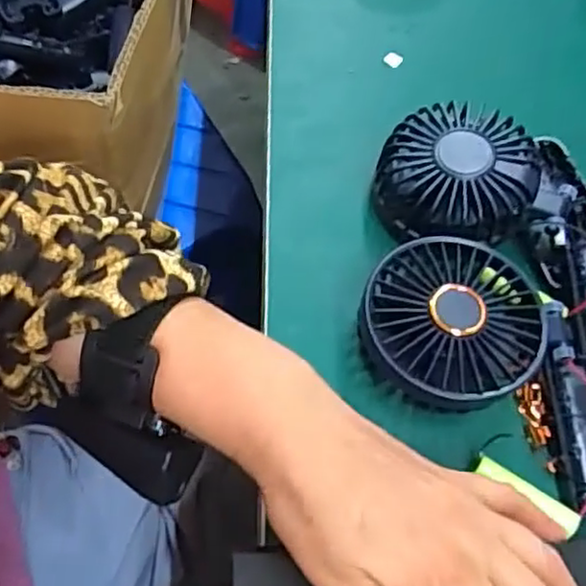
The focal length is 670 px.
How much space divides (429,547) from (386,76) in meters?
0.32

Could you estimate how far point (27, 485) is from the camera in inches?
18.62

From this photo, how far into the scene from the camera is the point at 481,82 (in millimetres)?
472

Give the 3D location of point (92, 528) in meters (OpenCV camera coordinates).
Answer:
(-0.150, 0.173, 0.479)

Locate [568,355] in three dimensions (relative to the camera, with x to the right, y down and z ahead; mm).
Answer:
(134, 30, 360)

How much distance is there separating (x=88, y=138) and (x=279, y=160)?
4.75 inches

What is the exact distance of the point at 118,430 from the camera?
1.017 feet

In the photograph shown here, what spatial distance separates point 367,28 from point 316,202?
0.494 feet

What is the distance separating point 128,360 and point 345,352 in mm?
137

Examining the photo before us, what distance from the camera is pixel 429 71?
1.541ft

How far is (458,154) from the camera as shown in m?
0.38

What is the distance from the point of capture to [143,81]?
374mm

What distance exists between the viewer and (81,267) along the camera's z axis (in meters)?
0.27

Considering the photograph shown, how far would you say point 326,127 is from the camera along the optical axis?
437 mm

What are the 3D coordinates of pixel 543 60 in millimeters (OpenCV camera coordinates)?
(167, -161, 486)

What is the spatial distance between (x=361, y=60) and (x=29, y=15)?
240mm

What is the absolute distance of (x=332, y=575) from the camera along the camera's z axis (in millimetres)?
249
